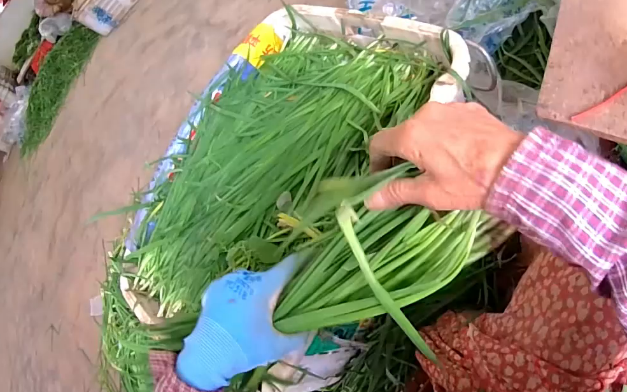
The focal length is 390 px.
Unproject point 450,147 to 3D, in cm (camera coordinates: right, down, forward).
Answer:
(8.2, -3.1, 22.8)

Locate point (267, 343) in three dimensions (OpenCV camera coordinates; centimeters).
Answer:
(-4.1, 11.9, 30.7)

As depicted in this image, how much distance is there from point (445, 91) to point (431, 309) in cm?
39.3

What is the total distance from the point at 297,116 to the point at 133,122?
4.117 ft

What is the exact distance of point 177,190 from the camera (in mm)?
758

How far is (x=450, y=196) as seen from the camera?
0.770ft

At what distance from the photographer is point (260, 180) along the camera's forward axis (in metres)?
0.64

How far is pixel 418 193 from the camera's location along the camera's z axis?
0.26 metres

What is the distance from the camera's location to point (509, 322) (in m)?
0.39

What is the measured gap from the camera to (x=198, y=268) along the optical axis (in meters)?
0.67

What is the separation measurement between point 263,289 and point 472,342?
0.26m

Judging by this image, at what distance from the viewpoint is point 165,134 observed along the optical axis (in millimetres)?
1440

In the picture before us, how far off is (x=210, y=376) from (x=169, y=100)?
4.586 feet

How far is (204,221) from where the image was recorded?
0.69 m

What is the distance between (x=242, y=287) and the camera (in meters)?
0.32

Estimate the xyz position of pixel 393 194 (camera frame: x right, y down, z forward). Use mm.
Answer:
(56, -1, 273)
